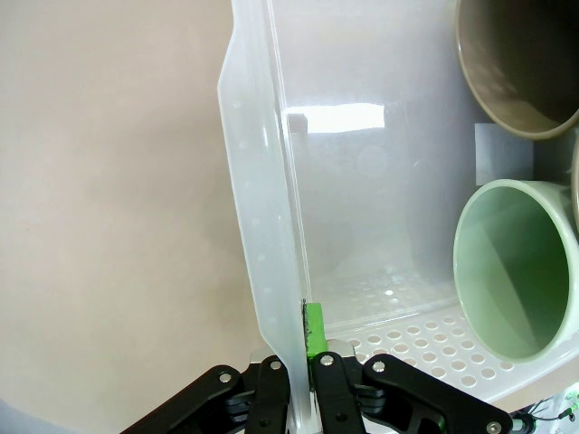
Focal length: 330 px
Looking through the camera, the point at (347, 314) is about 21 cm away.
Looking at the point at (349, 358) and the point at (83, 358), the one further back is the point at (83, 358).
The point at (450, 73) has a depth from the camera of 17 cm.
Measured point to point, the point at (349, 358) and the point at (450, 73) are 17 cm apart.
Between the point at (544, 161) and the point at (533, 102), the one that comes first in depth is the point at (533, 102).
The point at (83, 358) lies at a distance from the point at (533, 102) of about 37 cm.
